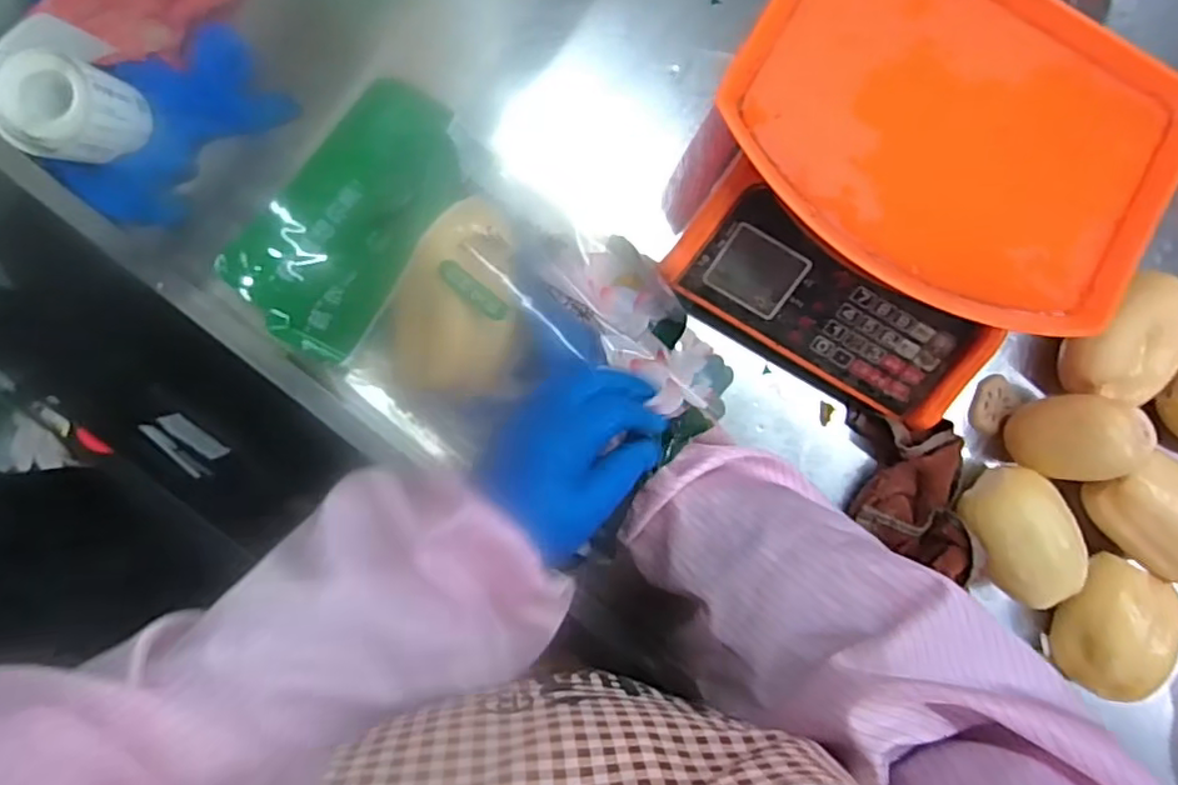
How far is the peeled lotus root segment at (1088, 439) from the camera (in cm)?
53.0
